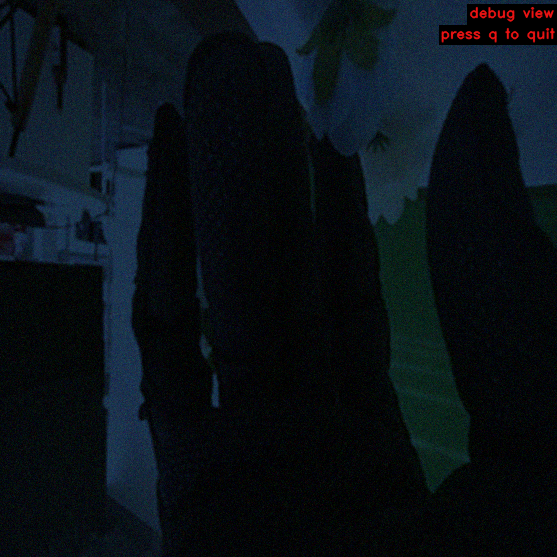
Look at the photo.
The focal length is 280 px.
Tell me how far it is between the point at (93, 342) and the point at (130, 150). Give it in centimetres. approx. 280.5 centimeters
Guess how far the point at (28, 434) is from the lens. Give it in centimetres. approx. 60.2 centimeters
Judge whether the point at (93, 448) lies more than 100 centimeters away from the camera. no
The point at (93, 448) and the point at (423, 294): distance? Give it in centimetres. approx. 110.9 centimeters
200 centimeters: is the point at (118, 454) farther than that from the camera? yes
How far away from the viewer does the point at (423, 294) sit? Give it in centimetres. approx. 107.5 centimeters
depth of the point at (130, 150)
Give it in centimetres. approx. 308.3 centimeters
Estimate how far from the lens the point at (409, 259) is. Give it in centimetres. approx. 110.2 centimeters
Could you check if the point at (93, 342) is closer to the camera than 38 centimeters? no
